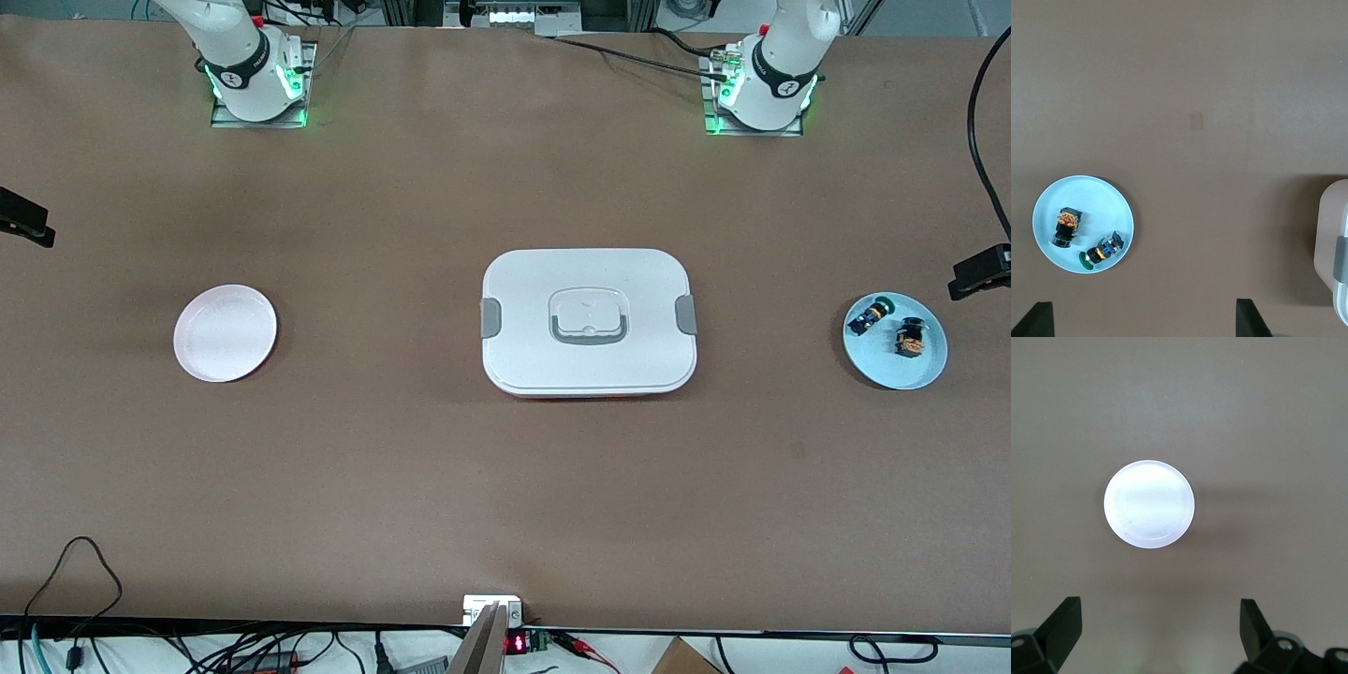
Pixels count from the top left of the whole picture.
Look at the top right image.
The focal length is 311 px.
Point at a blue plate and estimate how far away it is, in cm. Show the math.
Pixel: (1049, 235)
Opposite edges: (1047, 188), (1119, 261)
Apparent size = sqrt((1119 - 1047)**2 + (261 - 188)**2) = 103 px
Real size ~ 18.5 cm
Distance = focal length * real size / apparent size = 311 * 18.5 / 103 = 55.9 cm
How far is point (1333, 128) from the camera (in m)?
0.539
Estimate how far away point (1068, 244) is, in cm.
56.0
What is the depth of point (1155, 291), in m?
0.599
